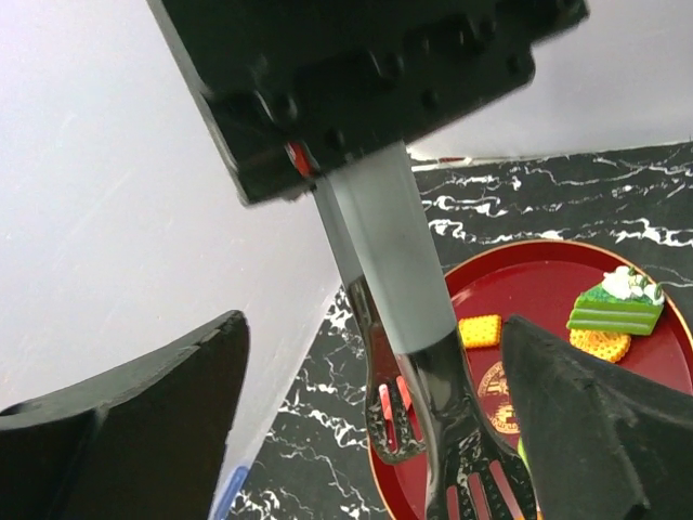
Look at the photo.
how far in front of the tool tip is the green cake slice at (620, 306), along the approach
Along the tool axis, the green cake slice at (620, 306) sits beyond the tool tip by 0.122 meters.
How far is the dark-red plate at (525, 278) from me, looking through this camera?
Looking through the camera, the dark-red plate at (525, 278) is about 0.480 meters away.
Where does the green cake slice at (620, 306) sit, left or right, with respect to the gripper?
Relative to the end effector, the green cake slice at (620, 306) falls on the right.
how much do we shift the wrist sideways to center the fingers on the dark-red plate at (525, 278)
I need to move sideways to line up with the dark-red plate at (525, 278), and the move is 0.150 meters right.
